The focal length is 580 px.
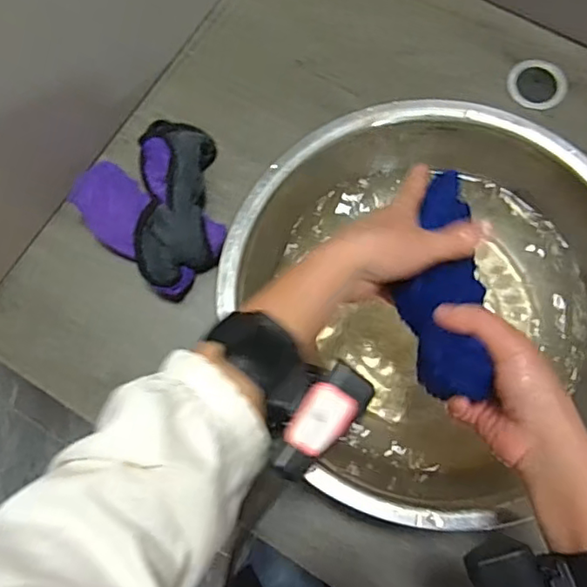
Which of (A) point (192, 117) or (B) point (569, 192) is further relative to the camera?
(A) point (192, 117)

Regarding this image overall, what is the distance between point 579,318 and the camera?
494 mm

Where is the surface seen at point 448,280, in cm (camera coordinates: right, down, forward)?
(10.1, -0.8, 37.7)

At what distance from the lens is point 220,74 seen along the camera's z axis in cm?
61.3

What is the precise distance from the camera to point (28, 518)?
24.2 cm

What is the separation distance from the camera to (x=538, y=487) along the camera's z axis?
1.026 feet

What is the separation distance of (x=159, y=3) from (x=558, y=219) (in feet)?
1.429

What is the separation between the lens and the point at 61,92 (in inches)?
21.05

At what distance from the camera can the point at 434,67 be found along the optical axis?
24.01 inches

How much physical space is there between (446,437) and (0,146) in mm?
454

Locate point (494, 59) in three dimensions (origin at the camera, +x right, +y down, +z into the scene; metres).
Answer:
(0.211, -0.245, 0.607)

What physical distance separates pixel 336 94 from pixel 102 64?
0.773 ft

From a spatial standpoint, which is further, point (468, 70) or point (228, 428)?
point (468, 70)

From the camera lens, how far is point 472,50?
1.994 feet

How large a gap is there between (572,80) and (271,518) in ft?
1.722

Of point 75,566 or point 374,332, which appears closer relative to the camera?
point 75,566

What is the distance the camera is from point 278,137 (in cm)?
60.0

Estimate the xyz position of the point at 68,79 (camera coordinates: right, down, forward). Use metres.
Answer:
(-0.208, -0.198, 0.536)

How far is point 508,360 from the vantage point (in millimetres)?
323

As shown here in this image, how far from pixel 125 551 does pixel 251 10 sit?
558 millimetres

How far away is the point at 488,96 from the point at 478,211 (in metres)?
0.143

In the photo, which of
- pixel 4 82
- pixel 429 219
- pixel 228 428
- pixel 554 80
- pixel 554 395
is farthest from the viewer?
pixel 554 80

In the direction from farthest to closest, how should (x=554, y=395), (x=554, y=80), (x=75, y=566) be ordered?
(x=554, y=80), (x=554, y=395), (x=75, y=566)
